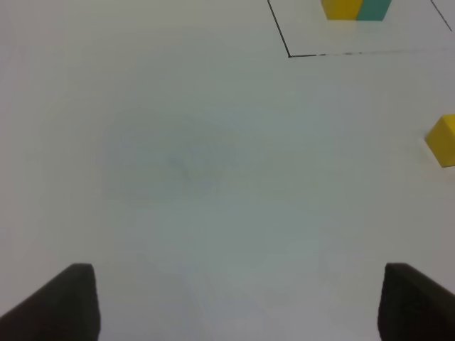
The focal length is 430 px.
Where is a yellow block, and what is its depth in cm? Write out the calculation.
Pixel: (442, 140)
Edge pixels: (440, 118), (440, 164)
Span in pixels = 164 - 118 = 46 px
True span ≈ 4.7 cm
Depth = focal length · true span / span in pixels = 430 · 4.7 / 46 = 43.9 cm
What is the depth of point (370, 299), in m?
0.357
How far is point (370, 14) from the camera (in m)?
0.554
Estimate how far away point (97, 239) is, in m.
0.360
